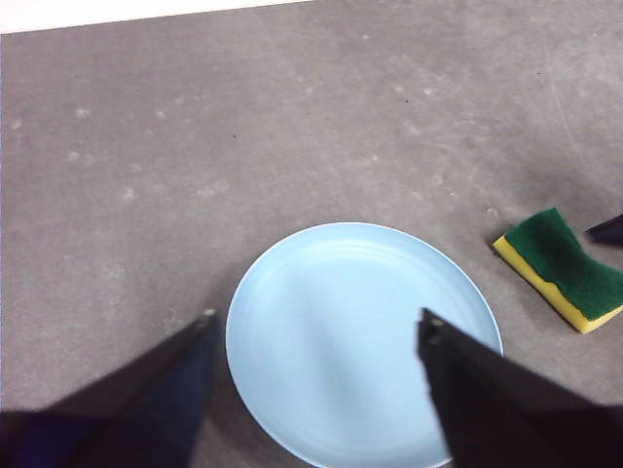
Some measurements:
Work out how far the plate at (361,341) is from the surface at (160,181). (in cm)
Approx. 24.8 cm.
how far between the surface at (552,97) and the surface at (239,409)
(in cm)
Approx. 57.3 cm.
which one is more distant the surface at (249,171) or the plate at (361,341)
The surface at (249,171).
